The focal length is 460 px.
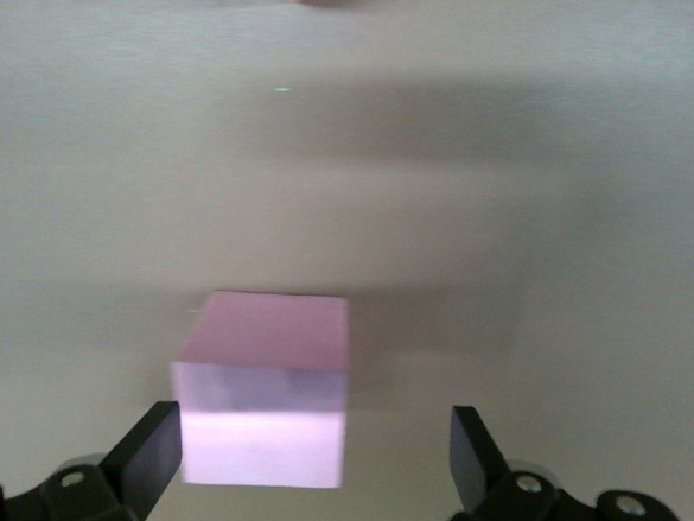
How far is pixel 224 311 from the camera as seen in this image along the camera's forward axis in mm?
204

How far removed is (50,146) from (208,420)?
13.4 centimetres

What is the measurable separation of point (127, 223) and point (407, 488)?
0.21m

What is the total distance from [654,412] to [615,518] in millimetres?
203

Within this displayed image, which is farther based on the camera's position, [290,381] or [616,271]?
[616,271]

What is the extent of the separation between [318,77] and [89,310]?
0.15 meters

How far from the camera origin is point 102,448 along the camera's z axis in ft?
0.84

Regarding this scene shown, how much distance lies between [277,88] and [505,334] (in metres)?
0.16

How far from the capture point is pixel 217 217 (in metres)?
0.21

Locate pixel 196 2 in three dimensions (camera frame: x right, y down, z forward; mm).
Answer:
(-58, -100, 175)

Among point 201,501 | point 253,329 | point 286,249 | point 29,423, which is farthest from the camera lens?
point 201,501

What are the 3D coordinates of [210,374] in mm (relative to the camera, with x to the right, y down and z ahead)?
(-50, 42, 169)

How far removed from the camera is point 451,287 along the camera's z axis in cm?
22.4

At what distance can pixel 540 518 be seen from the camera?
0.09 m

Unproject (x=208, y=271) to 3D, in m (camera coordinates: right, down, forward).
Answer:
(-0.066, 0.005, 0.217)

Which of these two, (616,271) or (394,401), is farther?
(394,401)

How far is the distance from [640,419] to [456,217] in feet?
0.54

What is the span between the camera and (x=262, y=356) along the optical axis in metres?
0.17

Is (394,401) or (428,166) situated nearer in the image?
(428,166)

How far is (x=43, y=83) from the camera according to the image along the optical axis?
0.606ft

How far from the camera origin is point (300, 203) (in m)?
0.21

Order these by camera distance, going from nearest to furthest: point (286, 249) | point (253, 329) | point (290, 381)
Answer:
point (290, 381) → point (253, 329) → point (286, 249)

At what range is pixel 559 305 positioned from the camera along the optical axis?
0.23 meters
